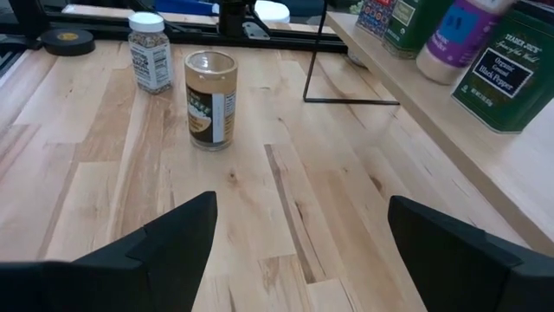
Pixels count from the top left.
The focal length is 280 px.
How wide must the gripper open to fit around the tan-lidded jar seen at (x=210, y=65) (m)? I'd put it at 0.055m.
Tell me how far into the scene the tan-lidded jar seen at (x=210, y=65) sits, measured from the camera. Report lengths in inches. 12.7in or so.
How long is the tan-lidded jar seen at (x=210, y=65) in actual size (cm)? Around 12.1cm, longest side.
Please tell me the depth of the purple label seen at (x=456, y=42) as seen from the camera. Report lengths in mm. It's 244mm away.
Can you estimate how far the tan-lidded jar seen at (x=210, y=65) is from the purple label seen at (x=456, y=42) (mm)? That's roughly 247mm.
